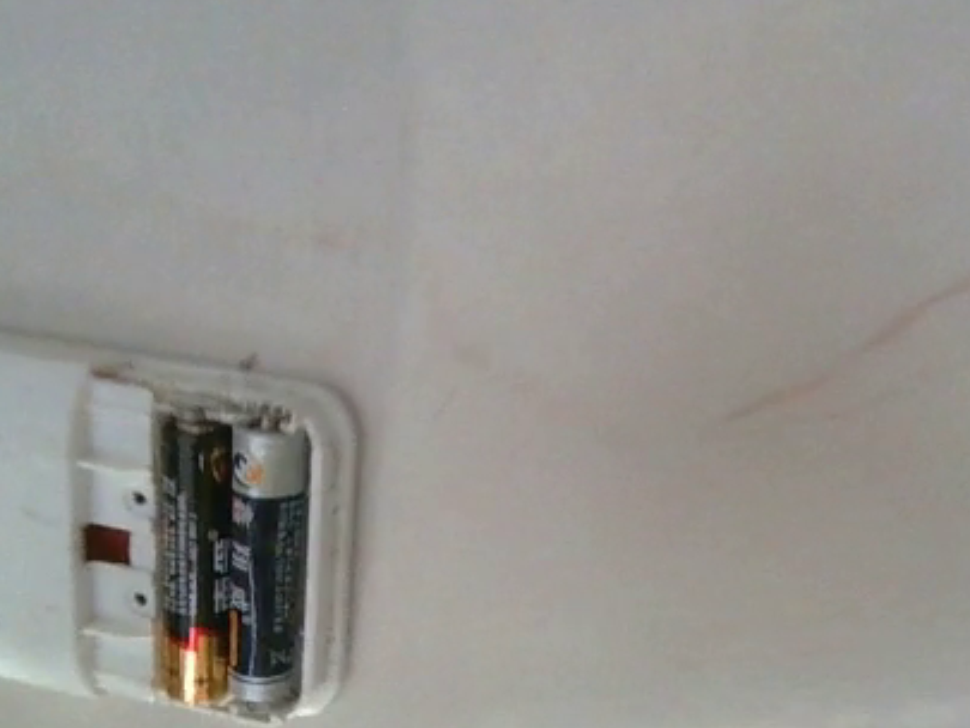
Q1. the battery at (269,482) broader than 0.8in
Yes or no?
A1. no

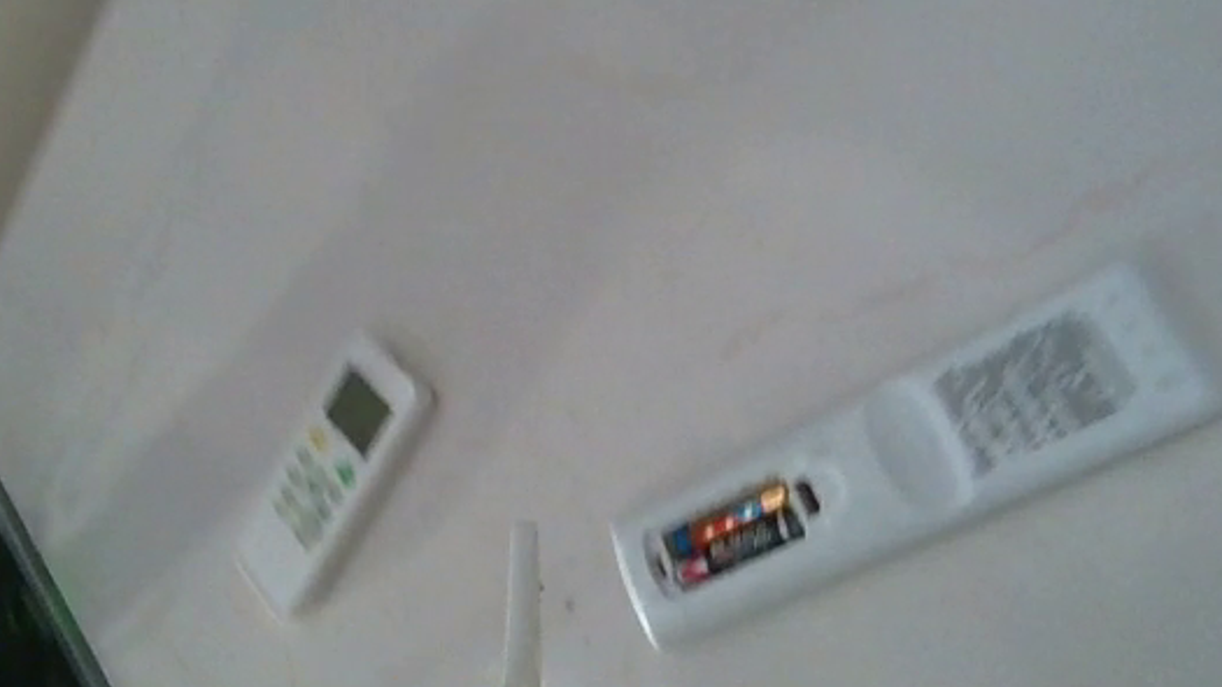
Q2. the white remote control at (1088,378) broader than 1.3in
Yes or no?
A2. yes

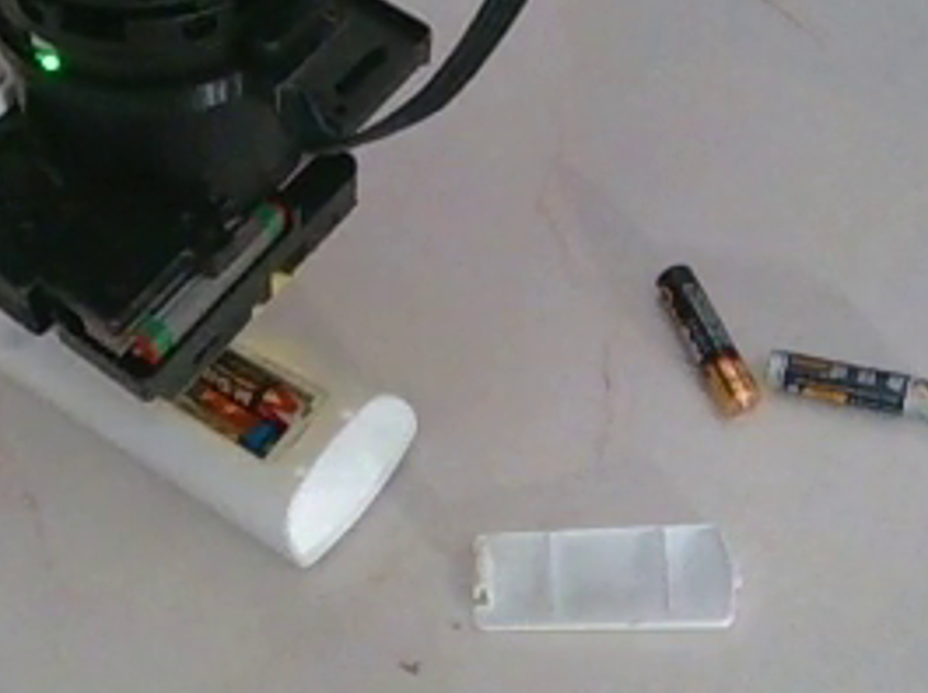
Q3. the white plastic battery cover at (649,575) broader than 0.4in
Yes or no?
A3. yes

